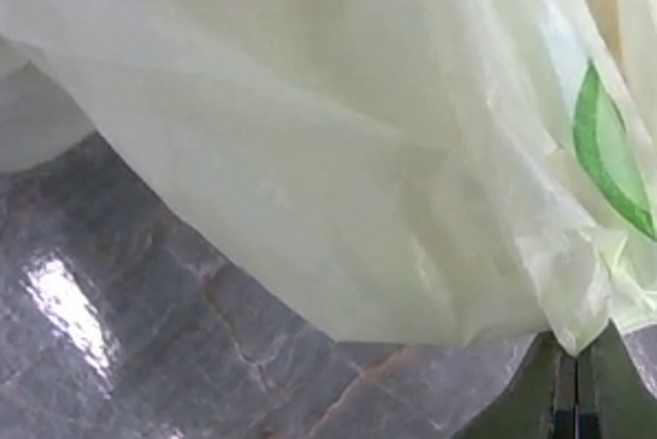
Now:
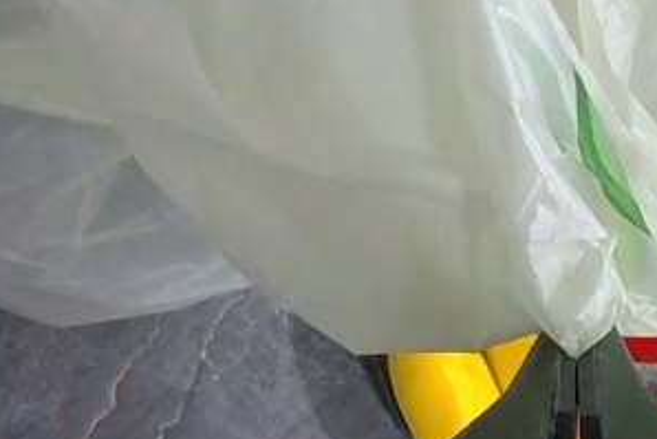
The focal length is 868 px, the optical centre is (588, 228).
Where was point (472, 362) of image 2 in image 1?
hidden
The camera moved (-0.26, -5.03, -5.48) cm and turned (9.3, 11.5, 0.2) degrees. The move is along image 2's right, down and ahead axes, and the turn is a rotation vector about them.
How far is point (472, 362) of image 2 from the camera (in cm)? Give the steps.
Same point in image 1: hidden, so can't triangulate
Estimated depth ≈ 31.6 cm
